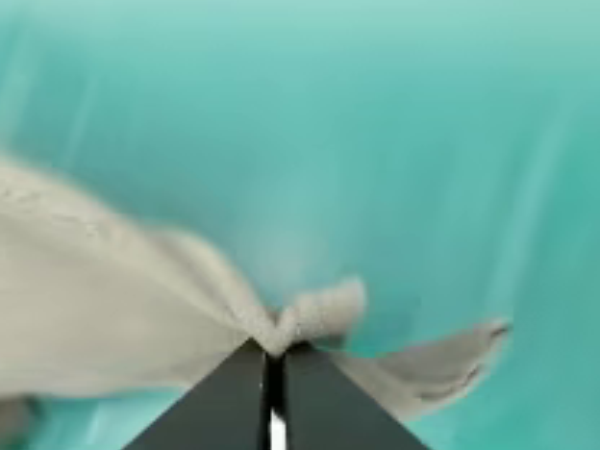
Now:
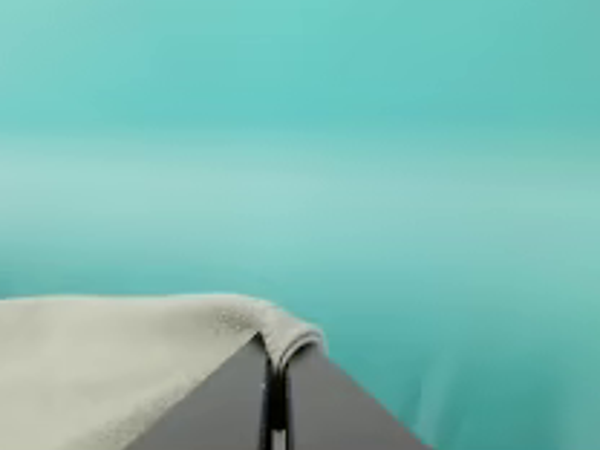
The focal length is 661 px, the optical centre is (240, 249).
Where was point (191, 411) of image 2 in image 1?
on the gripper
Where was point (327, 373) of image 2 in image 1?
on the gripper
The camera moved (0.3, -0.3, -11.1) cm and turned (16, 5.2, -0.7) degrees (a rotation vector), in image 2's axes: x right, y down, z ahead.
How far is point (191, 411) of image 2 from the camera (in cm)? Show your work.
Same point in image 1: it moves with the camera, so can't triangulate
Depth by eye ~ 11.9 cm
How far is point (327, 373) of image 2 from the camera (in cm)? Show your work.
Same point in image 1: it moves with the camera, so can't triangulate
Depth by eye ~ 14.0 cm
